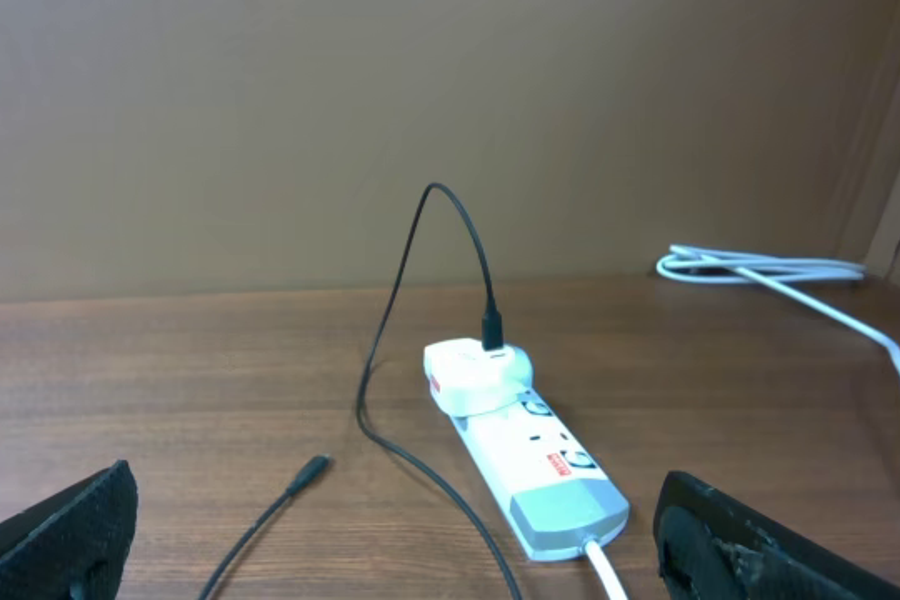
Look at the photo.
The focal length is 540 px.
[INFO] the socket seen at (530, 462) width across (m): 0.065
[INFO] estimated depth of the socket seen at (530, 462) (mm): 325
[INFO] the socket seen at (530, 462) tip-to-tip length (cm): 15.4
